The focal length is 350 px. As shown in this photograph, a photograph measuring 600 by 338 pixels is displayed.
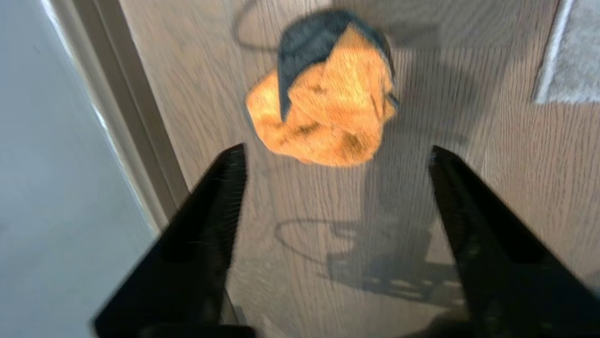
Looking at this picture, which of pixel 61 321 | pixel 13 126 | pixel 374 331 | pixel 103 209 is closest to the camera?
pixel 13 126

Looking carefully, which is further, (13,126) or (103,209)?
(103,209)

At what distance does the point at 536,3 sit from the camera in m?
0.286

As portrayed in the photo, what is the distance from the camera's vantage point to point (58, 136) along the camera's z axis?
31.3 cm

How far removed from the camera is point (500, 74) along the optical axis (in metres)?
0.327

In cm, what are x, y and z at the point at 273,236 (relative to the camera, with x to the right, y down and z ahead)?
(-3.9, 9.9, 52.0)

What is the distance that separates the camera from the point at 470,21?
30.5 centimetres

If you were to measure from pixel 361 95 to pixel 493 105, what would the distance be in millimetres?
145

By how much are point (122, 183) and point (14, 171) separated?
0.119 m

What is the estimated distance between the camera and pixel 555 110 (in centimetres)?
33.6

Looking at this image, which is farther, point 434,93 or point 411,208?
point 411,208

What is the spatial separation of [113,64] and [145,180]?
130 millimetres

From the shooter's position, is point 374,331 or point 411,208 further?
point 374,331

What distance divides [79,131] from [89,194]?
0.202 feet

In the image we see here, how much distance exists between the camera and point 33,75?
288 millimetres

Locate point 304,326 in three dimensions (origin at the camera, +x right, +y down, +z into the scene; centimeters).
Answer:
(0.8, 29.4, 65.5)

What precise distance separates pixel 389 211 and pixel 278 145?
17.2 cm

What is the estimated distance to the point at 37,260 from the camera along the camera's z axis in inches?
11.77

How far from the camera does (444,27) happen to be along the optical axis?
313 mm

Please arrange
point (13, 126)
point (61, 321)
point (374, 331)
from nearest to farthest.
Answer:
point (13, 126), point (61, 321), point (374, 331)

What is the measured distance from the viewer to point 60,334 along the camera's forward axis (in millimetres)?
325

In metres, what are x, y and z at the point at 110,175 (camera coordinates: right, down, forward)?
(-0.197, 0.007, 0.374)

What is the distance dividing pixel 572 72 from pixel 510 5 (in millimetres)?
84
